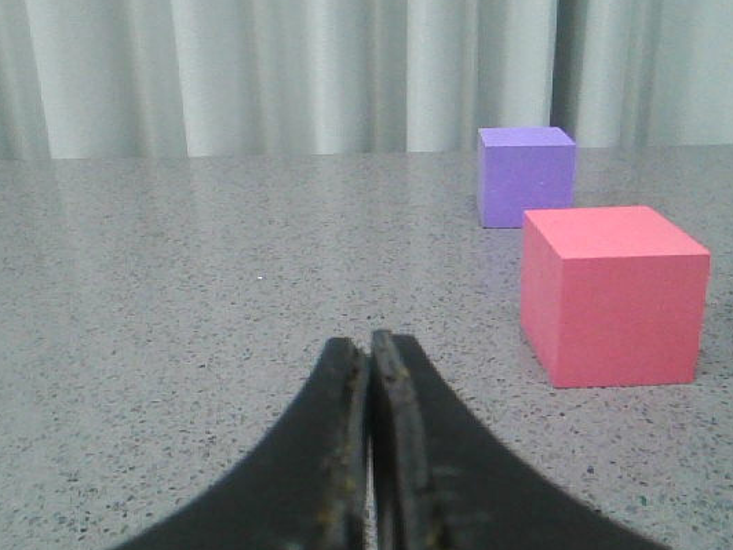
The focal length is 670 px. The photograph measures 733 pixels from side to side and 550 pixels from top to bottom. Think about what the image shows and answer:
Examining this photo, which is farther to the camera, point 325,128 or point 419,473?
point 325,128

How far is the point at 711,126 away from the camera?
2.273 feet

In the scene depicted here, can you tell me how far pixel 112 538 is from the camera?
0.22 m

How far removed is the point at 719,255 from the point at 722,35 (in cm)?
35.3

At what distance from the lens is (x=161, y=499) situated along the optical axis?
240 mm

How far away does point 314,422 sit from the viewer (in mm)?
90

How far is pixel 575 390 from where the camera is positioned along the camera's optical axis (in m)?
0.29

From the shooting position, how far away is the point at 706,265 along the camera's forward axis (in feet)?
0.89

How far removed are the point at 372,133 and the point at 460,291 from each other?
1.228 ft

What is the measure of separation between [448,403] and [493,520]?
2.9 cm

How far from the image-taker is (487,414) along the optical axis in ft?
0.91

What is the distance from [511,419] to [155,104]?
0.57m

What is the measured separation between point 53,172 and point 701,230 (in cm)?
56.8

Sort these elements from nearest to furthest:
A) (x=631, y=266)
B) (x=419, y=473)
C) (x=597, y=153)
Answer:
1. (x=419, y=473)
2. (x=631, y=266)
3. (x=597, y=153)

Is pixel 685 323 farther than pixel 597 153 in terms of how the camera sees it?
No

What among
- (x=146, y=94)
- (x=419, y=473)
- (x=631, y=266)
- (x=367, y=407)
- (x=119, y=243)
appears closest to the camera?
(x=419, y=473)

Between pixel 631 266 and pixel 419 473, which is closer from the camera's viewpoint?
pixel 419 473

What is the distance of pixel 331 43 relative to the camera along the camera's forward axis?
65.2 centimetres

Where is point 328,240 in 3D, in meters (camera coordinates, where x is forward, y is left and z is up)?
(0.464, 0.026, 0.024)

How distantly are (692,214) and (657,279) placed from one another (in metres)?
0.25

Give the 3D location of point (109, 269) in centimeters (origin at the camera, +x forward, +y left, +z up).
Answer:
(42.9, 16.2, 0.4)

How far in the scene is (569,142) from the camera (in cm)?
45.1

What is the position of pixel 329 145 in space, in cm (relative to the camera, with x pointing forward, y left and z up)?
(69.5, 3.8, 13.5)
